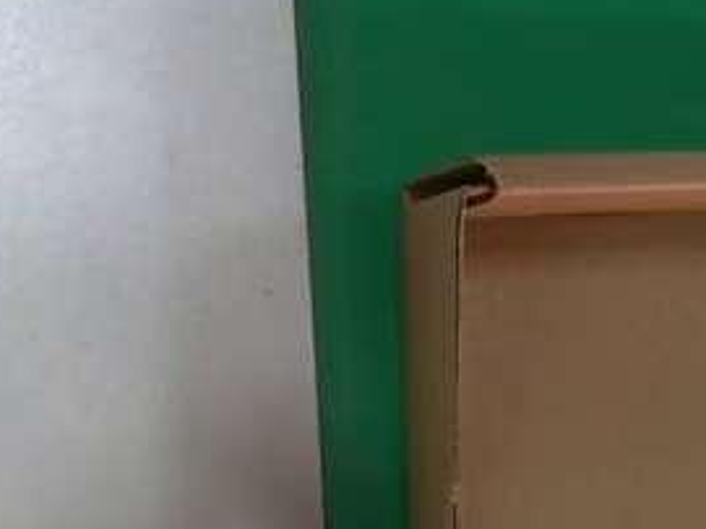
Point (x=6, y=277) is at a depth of 22 centimeters.
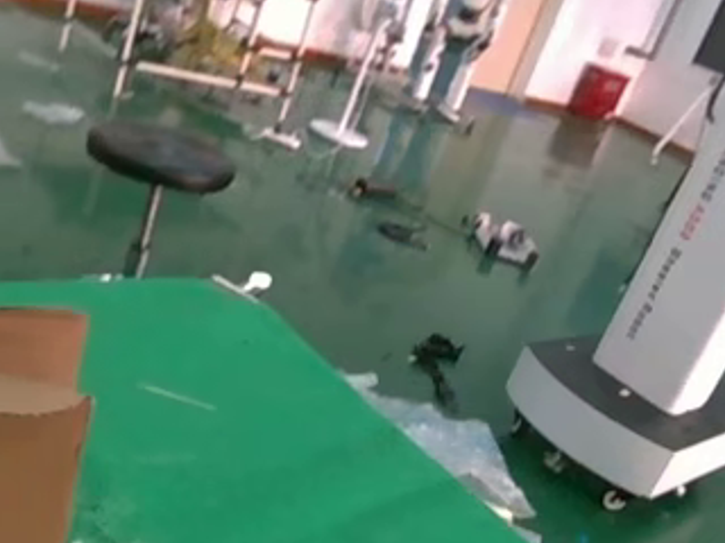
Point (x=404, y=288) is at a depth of 334 centimeters.
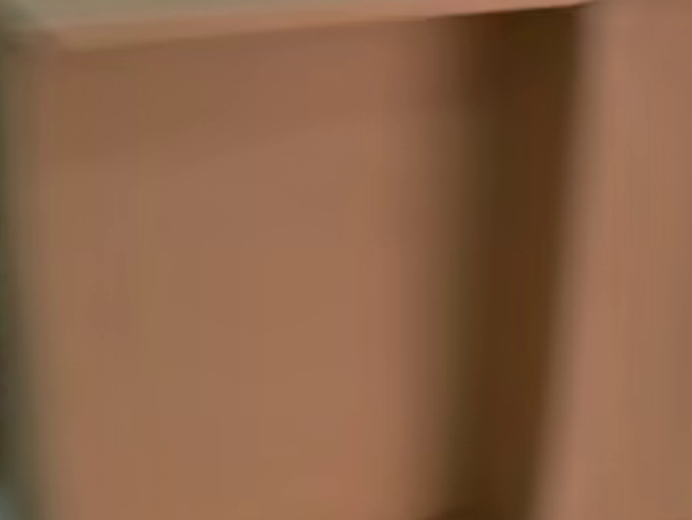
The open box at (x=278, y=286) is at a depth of 35 centimeters.
